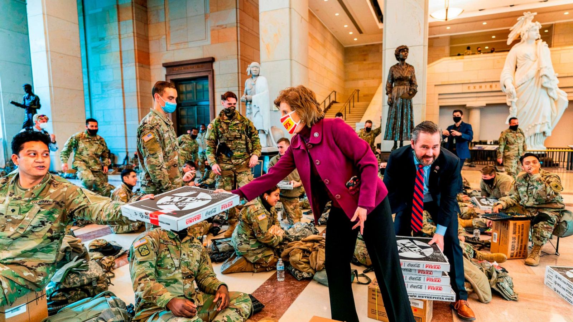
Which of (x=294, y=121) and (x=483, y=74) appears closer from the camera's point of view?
(x=294, y=121)

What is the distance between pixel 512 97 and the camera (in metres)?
10.1

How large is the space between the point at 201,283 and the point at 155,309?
35 centimetres

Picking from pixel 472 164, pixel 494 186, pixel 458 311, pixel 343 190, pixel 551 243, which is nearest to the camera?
pixel 343 190

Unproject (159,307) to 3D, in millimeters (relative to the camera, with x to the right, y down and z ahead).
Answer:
(-777, 900, 1860)

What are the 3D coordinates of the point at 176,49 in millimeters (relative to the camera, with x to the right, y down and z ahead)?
(-4169, -4237, 11539)

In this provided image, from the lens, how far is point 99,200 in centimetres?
197

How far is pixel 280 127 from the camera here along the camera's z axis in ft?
23.7

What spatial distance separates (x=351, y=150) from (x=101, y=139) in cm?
542

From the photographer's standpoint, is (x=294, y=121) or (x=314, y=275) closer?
(x=294, y=121)

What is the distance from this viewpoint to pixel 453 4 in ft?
44.2

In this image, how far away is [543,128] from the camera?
33.7ft

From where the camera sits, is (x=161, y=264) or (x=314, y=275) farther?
(x=314, y=275)

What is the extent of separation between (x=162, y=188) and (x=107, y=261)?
1000 mm

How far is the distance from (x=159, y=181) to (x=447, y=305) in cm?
278

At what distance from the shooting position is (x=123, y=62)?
458 inches

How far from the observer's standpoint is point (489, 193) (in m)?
5.50

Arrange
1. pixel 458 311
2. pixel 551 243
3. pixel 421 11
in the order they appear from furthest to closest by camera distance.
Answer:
1. pixel 421 11
2. pixel 551 243
3. pixel 458 311

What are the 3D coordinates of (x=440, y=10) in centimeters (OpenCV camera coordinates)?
(608, -596, 1200)

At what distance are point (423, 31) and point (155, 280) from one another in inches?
289

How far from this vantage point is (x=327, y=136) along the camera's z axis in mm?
1746

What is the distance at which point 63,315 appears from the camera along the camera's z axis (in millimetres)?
1867

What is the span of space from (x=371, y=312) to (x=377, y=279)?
664mm
